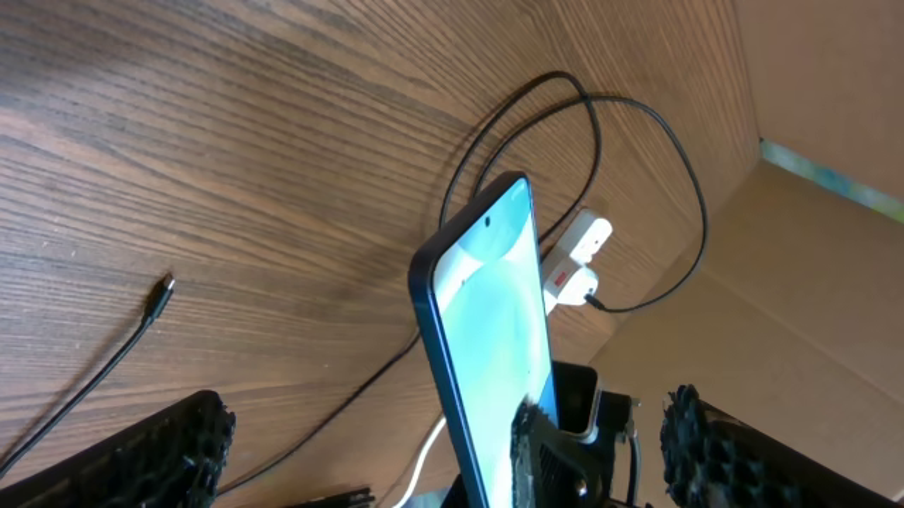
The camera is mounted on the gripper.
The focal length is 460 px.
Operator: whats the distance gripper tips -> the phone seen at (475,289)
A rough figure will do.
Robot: 5 cm
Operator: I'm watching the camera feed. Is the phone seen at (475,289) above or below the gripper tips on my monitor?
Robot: above
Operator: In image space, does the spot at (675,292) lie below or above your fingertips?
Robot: above
